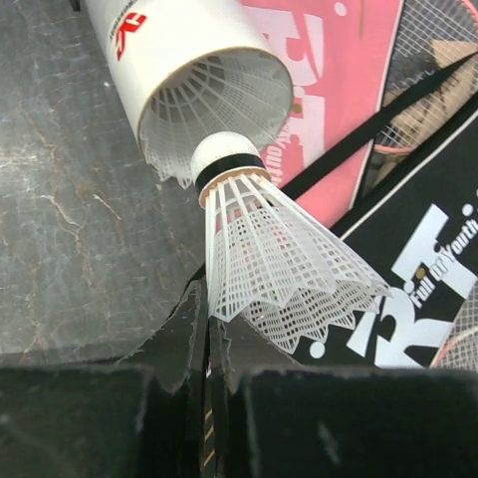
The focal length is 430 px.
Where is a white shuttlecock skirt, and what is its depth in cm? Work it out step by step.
Position in the image: (202, 80)
Edges: (121, 99), (268, 44)
Apparent size = √((268 - 121)² + (99 - 44)²) = 157 px
Real size ≈ 5.9 cm
Depth = focal length × real size / apparent size = 430 × 5.9 / 157 = 16.2 cm
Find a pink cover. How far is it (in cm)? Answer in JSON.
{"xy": [332, 37], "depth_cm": 45.0}
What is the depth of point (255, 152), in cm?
15.3
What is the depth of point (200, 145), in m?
0.155
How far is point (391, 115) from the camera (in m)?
0.455
